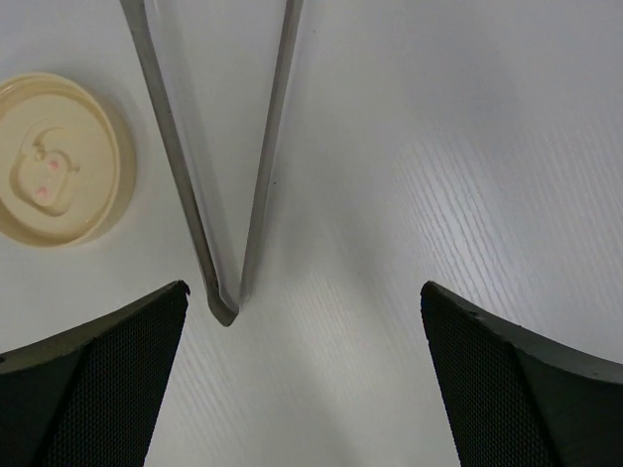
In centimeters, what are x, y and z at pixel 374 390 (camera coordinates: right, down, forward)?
(4.2, 10.4, 25.8)

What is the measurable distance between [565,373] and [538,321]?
19.6 cm

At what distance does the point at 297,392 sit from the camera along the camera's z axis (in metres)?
0.265

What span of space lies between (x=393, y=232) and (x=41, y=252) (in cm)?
25.1

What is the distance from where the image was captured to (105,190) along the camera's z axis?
262 mm

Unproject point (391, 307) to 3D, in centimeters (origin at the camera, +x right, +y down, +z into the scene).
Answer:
(5.2, 4.8, 25.1)

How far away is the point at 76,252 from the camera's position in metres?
0.276

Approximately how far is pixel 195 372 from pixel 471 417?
216 mm

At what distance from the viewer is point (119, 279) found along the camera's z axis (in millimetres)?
274

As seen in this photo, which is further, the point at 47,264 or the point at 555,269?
the point at 47,264

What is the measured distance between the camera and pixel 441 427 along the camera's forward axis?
0.254 m

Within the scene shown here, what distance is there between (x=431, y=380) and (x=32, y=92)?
0.328 meters

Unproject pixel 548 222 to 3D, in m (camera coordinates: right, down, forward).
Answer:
(0.143, -0.007, 0.234)

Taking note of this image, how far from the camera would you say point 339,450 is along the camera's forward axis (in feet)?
0.868

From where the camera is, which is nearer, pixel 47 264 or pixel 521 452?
pixel 521 452

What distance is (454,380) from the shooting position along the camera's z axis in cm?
11.5

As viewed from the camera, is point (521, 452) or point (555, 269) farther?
point (555, 269)

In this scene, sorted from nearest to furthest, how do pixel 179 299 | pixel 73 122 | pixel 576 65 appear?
1. pixel 179 299
2. pixel 576 65
3. pixel 73 122

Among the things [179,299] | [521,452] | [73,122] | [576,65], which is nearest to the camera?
[521,452]

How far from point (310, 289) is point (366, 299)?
0.123 ft

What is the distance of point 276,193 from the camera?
0.833 feet

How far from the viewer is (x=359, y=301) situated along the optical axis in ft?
0.831

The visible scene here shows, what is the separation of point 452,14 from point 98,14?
22.9 cm
